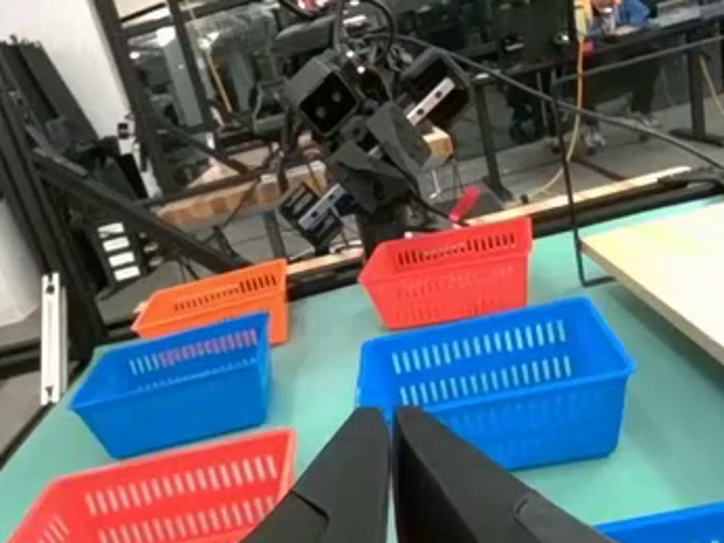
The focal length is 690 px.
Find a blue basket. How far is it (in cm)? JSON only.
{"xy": [533, 412], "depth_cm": 36.5}
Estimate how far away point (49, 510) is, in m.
0.366
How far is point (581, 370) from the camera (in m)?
0.439
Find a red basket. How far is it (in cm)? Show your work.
Pixel: (439, 276)
Edges: (367, 290), (526, 262)
Apparent size = sqrt((526 - 367)**2 + (290 - 262)**2) = 161 px
Real size ~ 13.0 cm
Depth = focal length * real size / apparent size = 690 * 13.0 / 161 = 55.7 cm
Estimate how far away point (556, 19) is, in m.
3.224
